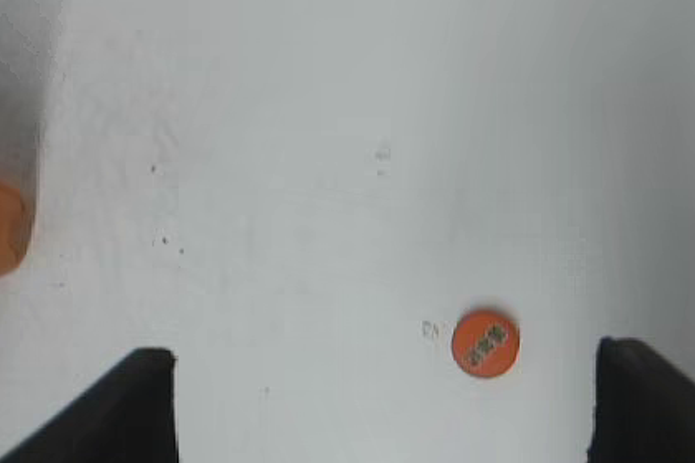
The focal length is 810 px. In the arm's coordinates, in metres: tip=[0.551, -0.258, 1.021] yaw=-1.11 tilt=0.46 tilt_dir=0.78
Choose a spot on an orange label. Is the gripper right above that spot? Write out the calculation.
Orange label: at (487, 334)
Spot straight below the gripper: (461, 301)
Offset right in the picture ~ 0.012 m
Offset up in the picture ~ -0.014 m
Picture right, in the arm's axes = (cos(yaw), sin(yaw)) = (cos(-1.11), sin(-1.11)) = (0.445, -0.896)
Picture up, in the arm's axes = (-sin(yaw), cos(yaw)) = (0.896, 0.445)
Move = offset right * picture right + offset up * picture up = 0.012 * (0.445, -0.896) + (-0.014) * (0.896, 0.445) = (-0.007, -0.017) m
Goal = tip + move = (0.551, -0.258) + (-0.007, -0.017) = (0.544, -0.275) m
Length of the move = sqrt((-0.007)**2 + (-0.017)**2) = 0.018 m
Lined up (within 0.02 m)? 0.018 < 0.02, so yes
